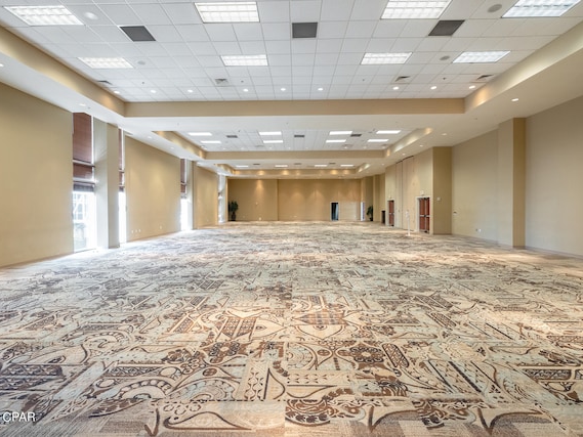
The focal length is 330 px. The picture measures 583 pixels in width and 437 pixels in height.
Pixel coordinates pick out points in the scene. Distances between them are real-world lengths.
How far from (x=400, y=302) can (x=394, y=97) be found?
8042mm

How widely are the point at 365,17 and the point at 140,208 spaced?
11953 millimetres

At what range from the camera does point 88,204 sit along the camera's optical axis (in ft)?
36.4

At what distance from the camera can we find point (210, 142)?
17.1 meters

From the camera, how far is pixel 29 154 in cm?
834

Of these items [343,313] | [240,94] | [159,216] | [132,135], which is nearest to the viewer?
[343,313]

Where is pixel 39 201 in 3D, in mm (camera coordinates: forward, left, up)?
(8712, 6686, 461)

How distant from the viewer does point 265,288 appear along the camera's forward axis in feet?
18.0

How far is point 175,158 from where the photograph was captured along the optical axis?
728 inches

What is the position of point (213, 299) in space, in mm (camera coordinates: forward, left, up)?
(4819, 1139, -1182)

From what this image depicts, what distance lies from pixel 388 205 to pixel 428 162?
7.83m

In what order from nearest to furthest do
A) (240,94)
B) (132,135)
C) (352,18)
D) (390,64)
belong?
(352,18) → (390,64) → (240,94) → (132,135)

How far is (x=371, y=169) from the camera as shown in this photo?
25739mm

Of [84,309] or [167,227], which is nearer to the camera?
[84,309]

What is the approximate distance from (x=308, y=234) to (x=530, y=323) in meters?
12.8

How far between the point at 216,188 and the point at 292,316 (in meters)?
24.9

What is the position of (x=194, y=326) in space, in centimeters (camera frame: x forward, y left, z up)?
(366, 108, -120)

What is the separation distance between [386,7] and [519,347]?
5.62 meters

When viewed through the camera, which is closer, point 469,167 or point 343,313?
point 343,313

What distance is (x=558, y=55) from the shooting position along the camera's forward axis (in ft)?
22.1

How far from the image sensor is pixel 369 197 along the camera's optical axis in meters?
32.6

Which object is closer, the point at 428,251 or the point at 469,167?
the point at 428,251

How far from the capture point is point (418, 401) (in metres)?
2.22
